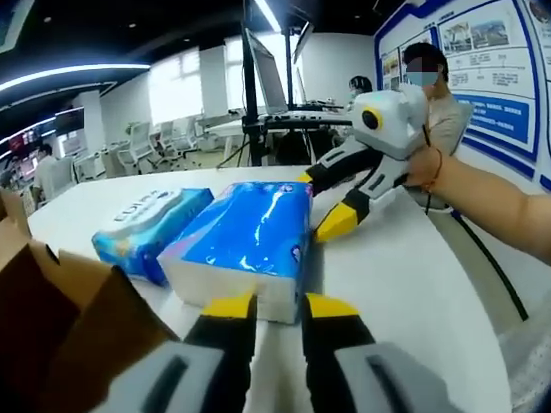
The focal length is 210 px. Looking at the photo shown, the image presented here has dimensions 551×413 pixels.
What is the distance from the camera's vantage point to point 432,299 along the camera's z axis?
126 millimetres

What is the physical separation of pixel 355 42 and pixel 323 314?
15.361 feet

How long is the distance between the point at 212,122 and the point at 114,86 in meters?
3.478

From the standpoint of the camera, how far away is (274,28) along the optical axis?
2.932m

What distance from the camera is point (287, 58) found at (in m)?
1.130

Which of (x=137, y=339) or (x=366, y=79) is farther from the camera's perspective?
(x=366, y=79)

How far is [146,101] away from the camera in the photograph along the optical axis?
391.8cm

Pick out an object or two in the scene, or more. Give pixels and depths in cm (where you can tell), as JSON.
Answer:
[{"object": "white table", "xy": [390, 271], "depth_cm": 16.6}, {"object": "brown cardboard shoe box", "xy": [30, 311]}]

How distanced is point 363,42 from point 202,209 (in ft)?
15.258

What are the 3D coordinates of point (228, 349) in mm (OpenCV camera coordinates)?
(-17, 52, 62)

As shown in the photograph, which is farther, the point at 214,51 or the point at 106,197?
the point at 214,51

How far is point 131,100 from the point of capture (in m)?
3.901

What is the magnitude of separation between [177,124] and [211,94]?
1.025 meters

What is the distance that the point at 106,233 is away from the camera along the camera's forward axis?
0.159 meters

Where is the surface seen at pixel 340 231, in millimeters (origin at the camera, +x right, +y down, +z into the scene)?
(64, 25, 199)

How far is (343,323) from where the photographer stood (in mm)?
76

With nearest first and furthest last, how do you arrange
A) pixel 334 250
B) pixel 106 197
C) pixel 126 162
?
pixel 334 250 → pixel 106 197 → pixel 126 162

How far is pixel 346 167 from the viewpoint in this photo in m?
0.246
